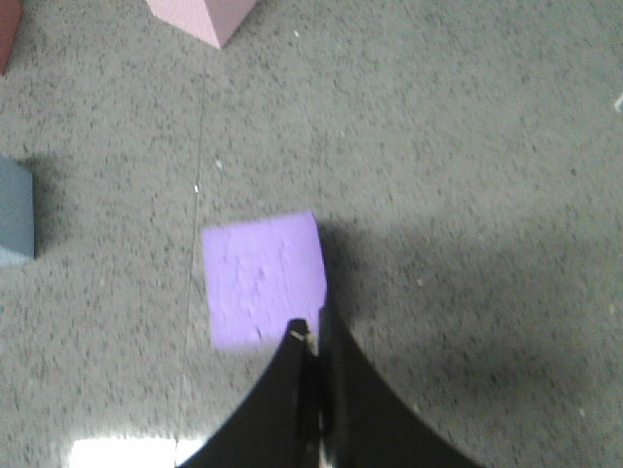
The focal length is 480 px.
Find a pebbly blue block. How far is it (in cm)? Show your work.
Position in the image: (16, 179)
Opposite edges: (17, 164), (17, 263)
Size in pixels = 263 − 164 = 99 px
Actual size ≈ 6.2 cm
Distance = focal length × actual size ÷ size in pixels = 480 × 6.2 ÷ 99 = 30.1 cm
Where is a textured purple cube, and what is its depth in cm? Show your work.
Position in the image: (265, 265)
Opposite edges: (255, 221), (274, 341)
Size in pixels = √((274 − 255)² + (341 − 221)²) = 121 px
Actual size ≈ 6.0 cm
Distance = focal length × actual size ÷ size in pixels = 480 × 6.0 ÷ 121 = 23.8 cm
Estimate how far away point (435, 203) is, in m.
0.30
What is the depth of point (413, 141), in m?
0.32
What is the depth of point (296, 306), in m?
0.23
